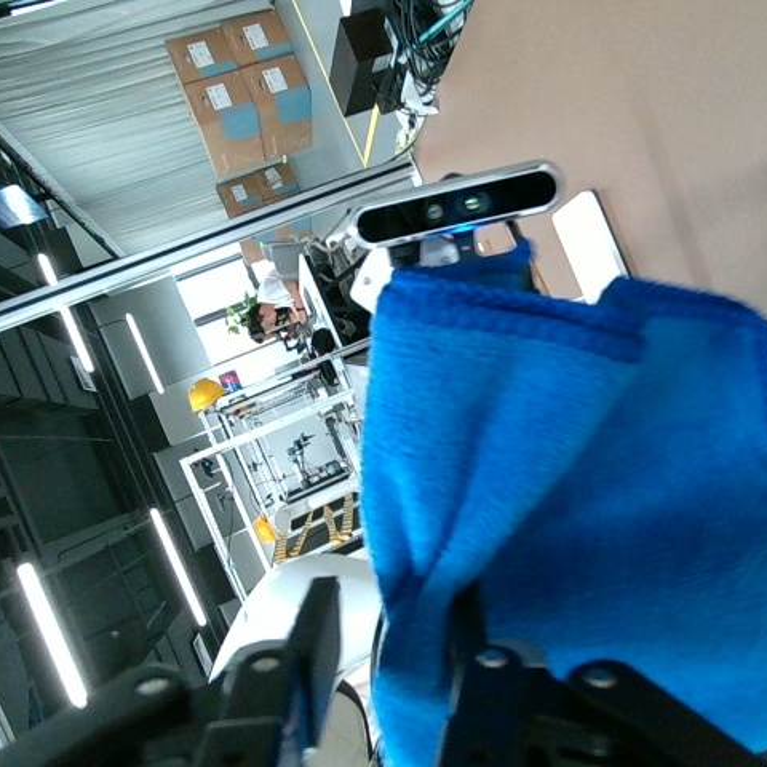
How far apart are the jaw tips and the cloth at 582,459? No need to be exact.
6 cm

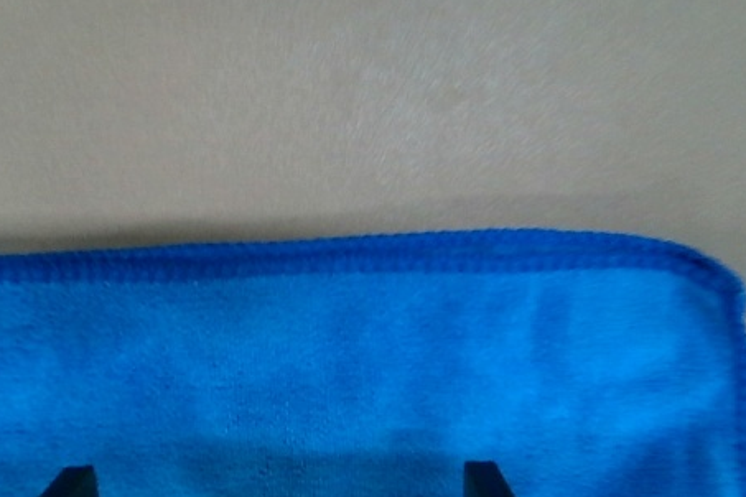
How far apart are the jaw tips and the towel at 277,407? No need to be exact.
2 cm

